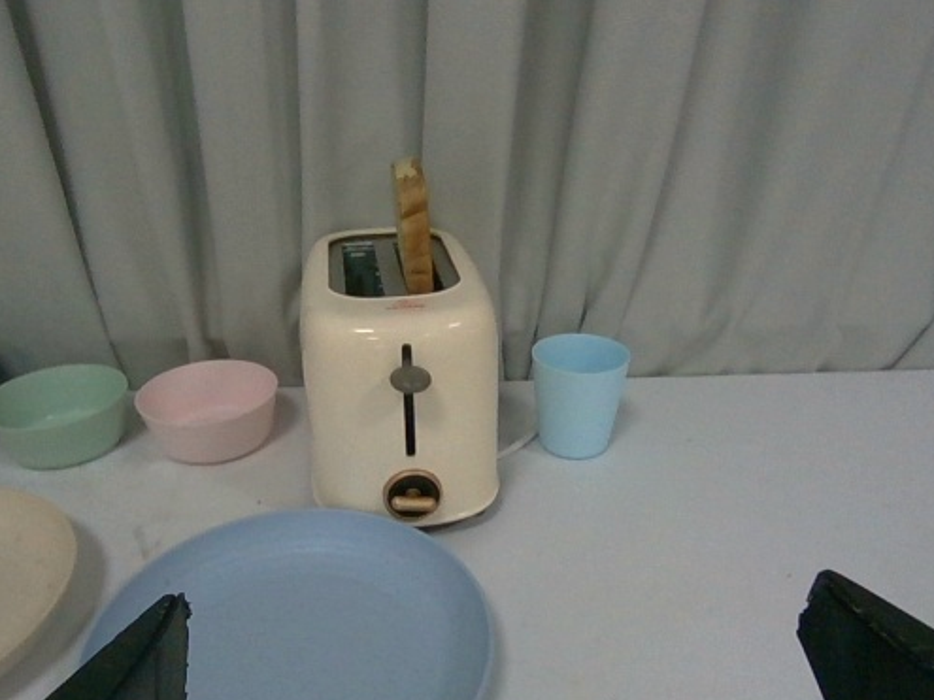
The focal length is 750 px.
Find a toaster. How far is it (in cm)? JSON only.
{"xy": [400, 368], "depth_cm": 45.6}
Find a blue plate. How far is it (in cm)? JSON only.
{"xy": [338, 670], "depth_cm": 42.1}
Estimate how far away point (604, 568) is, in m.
0.500
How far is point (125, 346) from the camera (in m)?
0.700
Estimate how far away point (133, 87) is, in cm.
55.4
